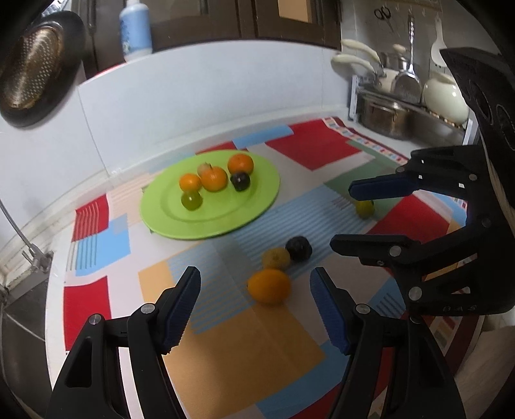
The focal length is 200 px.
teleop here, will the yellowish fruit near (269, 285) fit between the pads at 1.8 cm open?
no
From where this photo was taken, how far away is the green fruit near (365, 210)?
approx. 22.8 cm
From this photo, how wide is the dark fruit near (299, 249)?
approx. 2.2 cm
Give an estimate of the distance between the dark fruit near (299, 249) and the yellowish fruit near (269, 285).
approx. 5.0 cm
